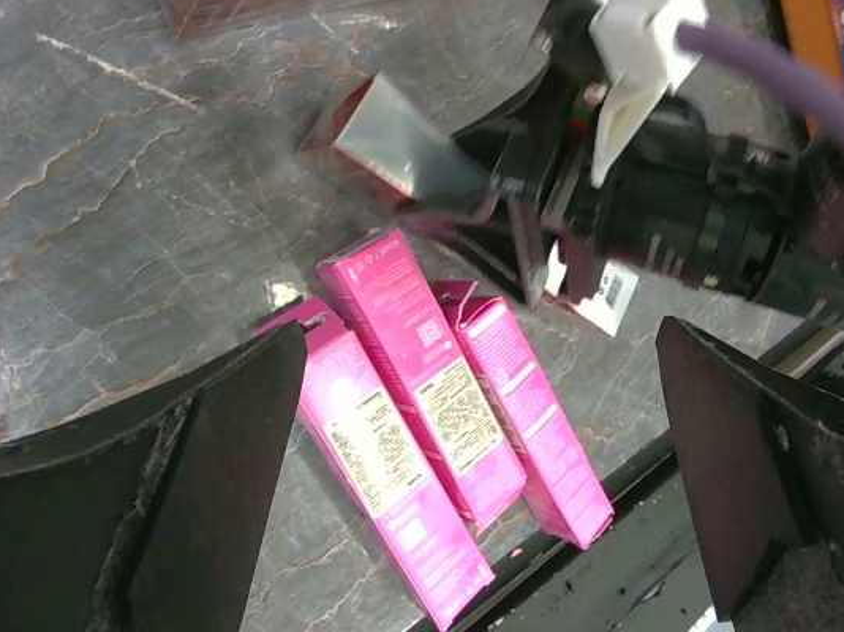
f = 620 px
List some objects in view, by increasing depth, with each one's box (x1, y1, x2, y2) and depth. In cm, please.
1. pink box: [264, 299, 493, 630], 28.8 cm
2. pink box: [318, 231, 526, 531], 29.9 cm
3. pink box: [433, 281, 613, 548], 35.4 cm

